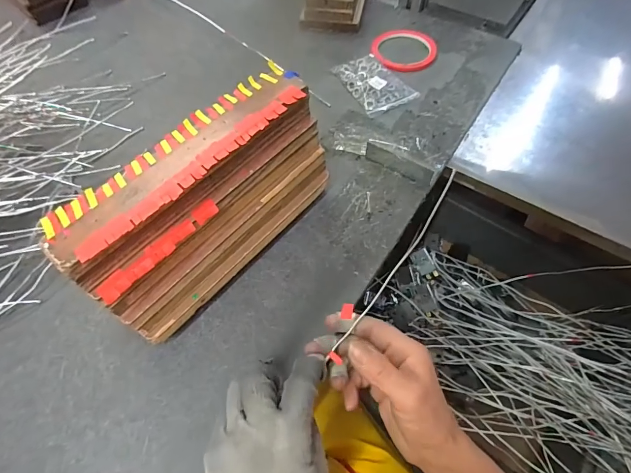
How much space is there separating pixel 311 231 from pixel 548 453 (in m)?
0.448

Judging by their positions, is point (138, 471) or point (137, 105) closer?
point (138, 471)

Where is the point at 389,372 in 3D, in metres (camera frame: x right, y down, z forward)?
(0.055, 0.101, 0.271)

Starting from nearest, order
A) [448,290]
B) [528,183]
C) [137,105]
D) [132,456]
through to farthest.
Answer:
[132,456] → [137,105] → [448,290] → [528,183]

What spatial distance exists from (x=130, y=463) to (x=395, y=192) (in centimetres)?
36.8

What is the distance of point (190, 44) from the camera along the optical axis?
56.9 centimetres

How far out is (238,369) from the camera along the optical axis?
13.23 inches

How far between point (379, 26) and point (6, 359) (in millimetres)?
653

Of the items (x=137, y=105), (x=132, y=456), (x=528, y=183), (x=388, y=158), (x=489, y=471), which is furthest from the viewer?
(x=528, y=183)

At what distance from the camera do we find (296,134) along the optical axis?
13.51 inches

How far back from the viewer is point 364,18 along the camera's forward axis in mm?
604

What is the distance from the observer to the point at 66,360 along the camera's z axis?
1.140 ft

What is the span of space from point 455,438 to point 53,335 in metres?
0.379

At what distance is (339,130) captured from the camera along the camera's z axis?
0.478 metres

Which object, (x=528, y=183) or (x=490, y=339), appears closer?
(x=490, y=339)

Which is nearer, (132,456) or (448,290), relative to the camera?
(132,456)

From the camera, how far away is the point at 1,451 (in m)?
0.309

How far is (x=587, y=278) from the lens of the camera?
0.627 metres

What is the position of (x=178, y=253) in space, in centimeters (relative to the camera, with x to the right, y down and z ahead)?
(-11.7, 1.4, 31.1)

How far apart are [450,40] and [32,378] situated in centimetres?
68.2

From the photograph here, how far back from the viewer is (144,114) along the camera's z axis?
1.676ft

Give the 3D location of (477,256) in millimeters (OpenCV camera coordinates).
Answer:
(354, 45, 795)

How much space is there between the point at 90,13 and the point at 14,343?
0.550 m
